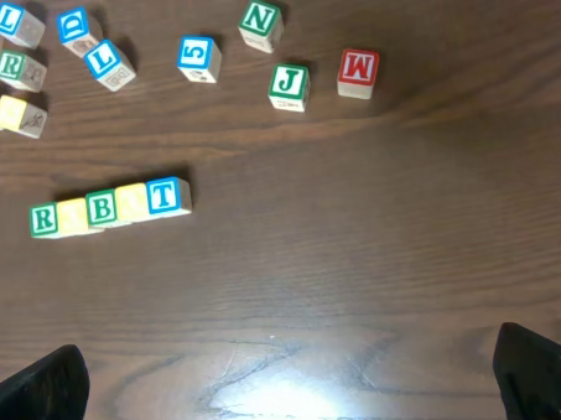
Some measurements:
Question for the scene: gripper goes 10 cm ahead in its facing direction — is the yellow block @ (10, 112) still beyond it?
yes

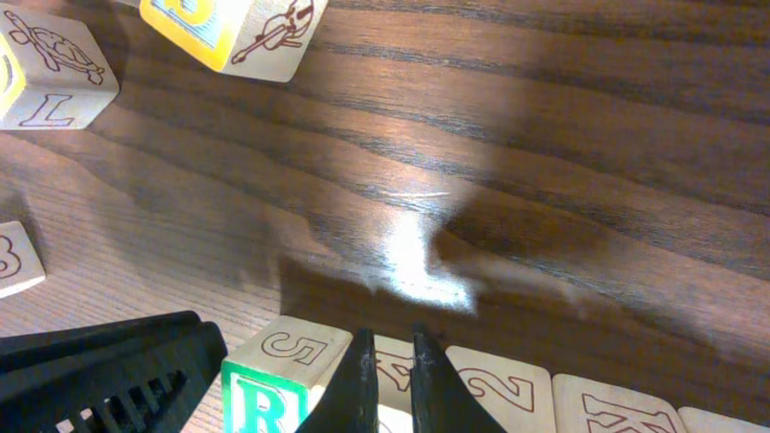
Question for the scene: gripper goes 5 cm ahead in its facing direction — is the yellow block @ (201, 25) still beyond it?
no

